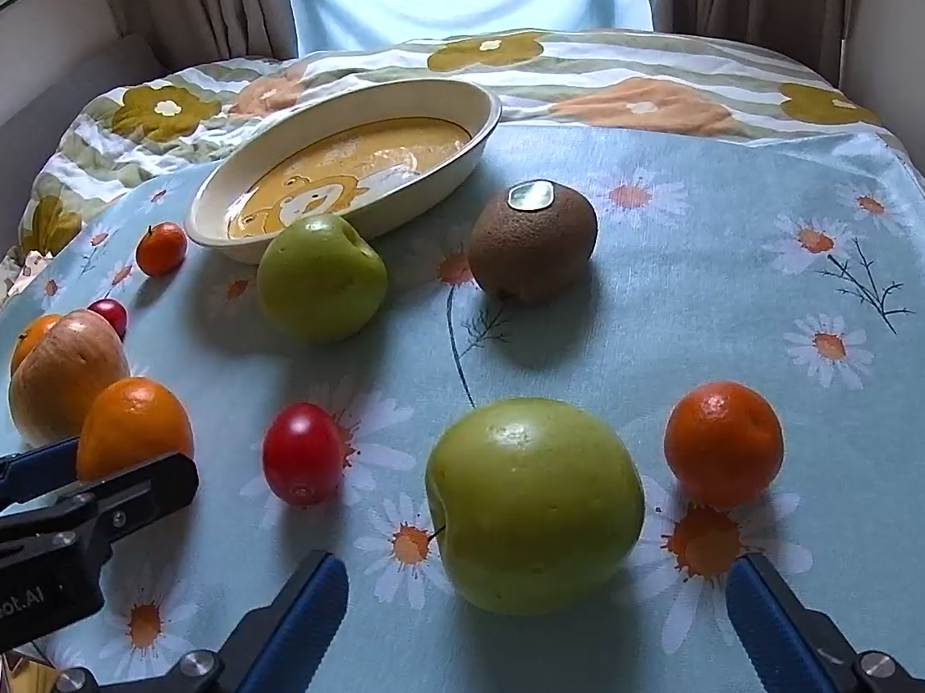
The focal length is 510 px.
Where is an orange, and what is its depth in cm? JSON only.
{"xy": [725, 434], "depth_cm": 13.1}
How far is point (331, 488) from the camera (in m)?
0.154
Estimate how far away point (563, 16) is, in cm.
114.0
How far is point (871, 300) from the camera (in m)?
0.191
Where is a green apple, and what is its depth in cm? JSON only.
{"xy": [533, 493], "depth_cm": 10.6}
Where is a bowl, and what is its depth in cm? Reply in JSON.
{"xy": [460, 104], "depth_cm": 28.2}
